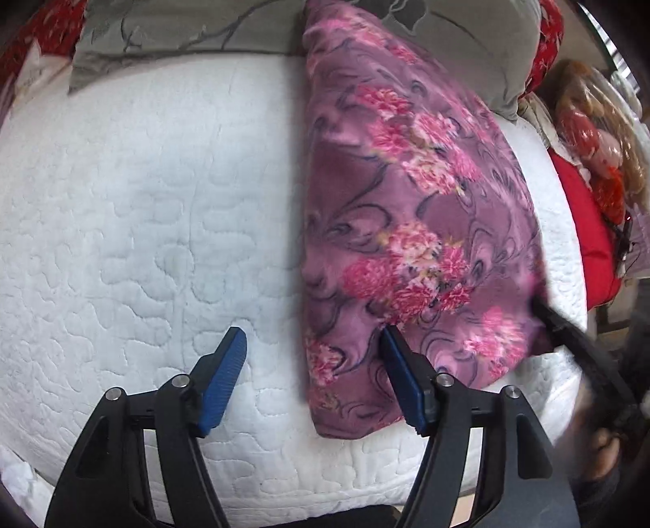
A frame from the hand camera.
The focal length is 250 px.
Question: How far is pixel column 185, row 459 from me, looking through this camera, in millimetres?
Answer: 40 mm

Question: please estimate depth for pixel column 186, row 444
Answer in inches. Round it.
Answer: 2 in

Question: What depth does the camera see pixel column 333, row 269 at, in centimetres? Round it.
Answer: 10 cm

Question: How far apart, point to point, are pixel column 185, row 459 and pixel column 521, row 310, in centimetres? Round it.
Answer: 20 cm

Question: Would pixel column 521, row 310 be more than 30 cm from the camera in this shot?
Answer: no

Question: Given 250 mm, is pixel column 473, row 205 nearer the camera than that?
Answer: yes

